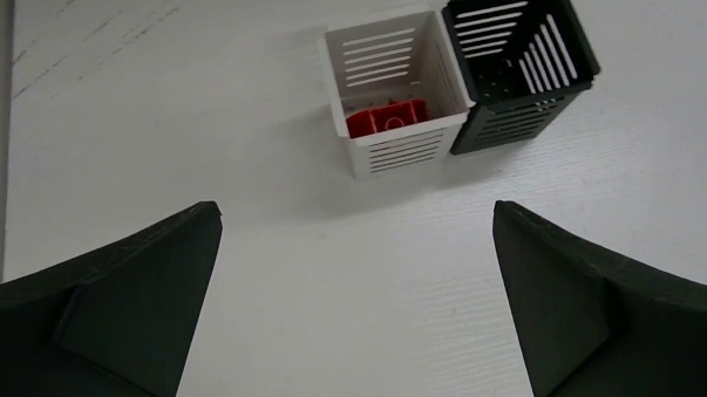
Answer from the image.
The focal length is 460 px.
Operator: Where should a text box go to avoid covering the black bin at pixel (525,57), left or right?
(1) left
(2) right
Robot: (1)
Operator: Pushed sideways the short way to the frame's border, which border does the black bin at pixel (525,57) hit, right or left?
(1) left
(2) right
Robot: (2)
